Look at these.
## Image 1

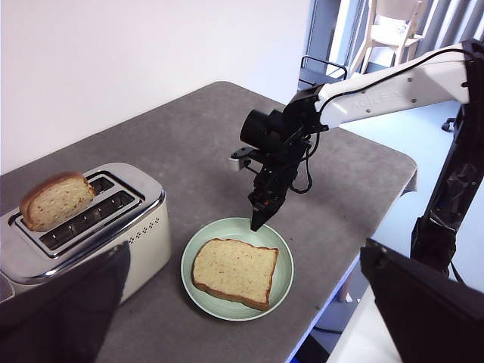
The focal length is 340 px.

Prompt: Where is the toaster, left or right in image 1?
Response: Left.

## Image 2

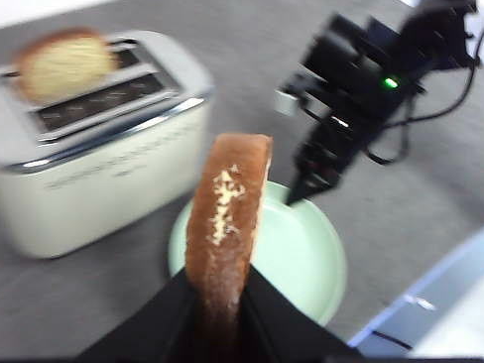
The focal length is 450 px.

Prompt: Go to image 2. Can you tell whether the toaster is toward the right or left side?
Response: Left.

